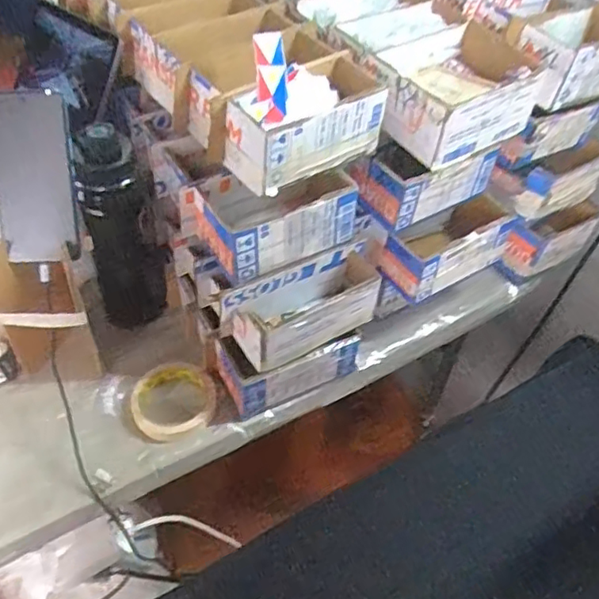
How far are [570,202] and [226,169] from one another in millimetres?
523

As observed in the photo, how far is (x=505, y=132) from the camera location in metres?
0.707

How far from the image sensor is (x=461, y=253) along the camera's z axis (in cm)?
73.7

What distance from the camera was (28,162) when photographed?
687 millimetres

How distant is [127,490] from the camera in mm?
668

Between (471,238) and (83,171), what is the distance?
1.455ft

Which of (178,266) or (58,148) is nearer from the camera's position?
(58,148)

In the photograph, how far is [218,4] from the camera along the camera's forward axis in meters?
0.776

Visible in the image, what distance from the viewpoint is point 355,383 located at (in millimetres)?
788

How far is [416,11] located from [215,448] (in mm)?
586

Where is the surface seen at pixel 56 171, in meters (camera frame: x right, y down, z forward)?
(-0.276, -0.145, 0.695)

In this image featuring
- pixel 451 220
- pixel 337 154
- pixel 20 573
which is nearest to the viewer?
pixel 337 154

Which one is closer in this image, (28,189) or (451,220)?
(28,189)

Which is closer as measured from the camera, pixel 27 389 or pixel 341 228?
pixel 341 228

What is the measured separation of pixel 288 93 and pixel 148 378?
0.365m

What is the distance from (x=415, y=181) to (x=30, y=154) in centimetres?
42.6

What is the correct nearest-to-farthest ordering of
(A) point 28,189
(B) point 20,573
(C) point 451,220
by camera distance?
(A) point 28,189 → (C) point 451,220 → (B) point 20,573

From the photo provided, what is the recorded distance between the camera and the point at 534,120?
0.728m

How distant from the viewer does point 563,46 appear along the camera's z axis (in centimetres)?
69.2

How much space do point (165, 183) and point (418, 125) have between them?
295mm

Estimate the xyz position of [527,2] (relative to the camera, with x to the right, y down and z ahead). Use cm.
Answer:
(29.9, -39.0, 80.4)

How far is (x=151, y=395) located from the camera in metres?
0.750

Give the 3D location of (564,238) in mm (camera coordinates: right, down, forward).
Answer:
(375, -86, 866)
